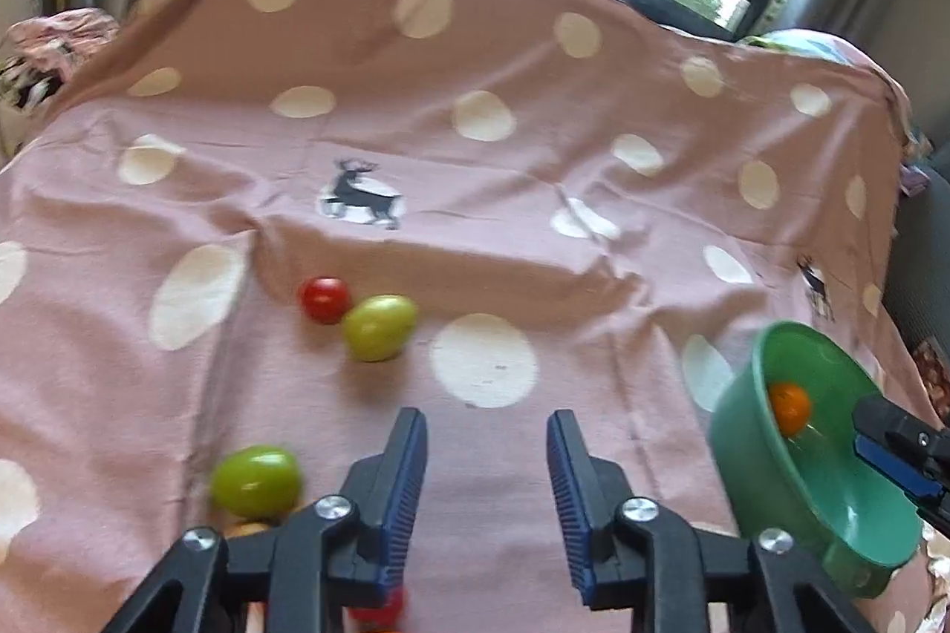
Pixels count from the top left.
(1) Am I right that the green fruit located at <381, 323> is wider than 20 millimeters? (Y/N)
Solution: Y.
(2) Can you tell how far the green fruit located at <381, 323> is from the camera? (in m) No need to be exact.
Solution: 0.24
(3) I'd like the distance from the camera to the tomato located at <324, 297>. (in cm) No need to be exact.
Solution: 25
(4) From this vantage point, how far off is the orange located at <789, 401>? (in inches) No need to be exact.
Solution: 12
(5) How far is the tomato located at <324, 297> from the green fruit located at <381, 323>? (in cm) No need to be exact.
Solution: 4
